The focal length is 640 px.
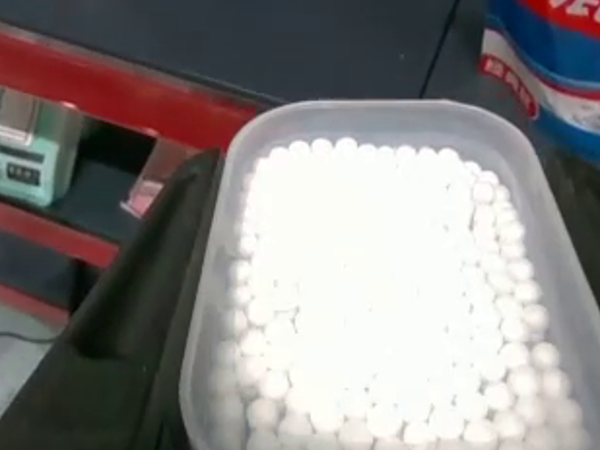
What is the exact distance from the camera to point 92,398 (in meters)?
0.077

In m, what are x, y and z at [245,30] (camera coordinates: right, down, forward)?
(-0.031, -0.113, 0.365)

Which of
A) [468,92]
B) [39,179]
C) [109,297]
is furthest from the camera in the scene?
[39,179]

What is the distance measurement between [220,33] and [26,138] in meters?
0.513

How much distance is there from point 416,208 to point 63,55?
31.9 cm

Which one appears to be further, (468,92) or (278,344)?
(468,92)

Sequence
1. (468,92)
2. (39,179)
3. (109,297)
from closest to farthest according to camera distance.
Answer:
(109,297) → (468,92) → (39,179)

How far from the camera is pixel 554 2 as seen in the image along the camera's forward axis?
26.7 cm

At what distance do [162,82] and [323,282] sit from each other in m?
0.279

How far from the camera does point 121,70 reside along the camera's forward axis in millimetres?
361

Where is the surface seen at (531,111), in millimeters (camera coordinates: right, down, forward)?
(123, -60, 330)

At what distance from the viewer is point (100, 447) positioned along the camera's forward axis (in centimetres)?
7.2

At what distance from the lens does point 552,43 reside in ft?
0.922

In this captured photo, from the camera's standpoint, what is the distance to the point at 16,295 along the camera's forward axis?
3.988ft

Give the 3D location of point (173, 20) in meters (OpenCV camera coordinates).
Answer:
(-0.074, -0.120, 0.371)

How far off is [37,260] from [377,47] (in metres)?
1.043

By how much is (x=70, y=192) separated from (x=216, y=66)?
0.539 m

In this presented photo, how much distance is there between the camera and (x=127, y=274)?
9.4 centimetres

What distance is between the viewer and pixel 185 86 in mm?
352

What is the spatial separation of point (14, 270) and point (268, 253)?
1.241 m

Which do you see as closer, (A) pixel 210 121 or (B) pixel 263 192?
(B) pixel 263 192

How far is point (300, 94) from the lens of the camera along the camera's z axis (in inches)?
13.53

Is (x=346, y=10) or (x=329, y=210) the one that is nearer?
(x=329, y=210)
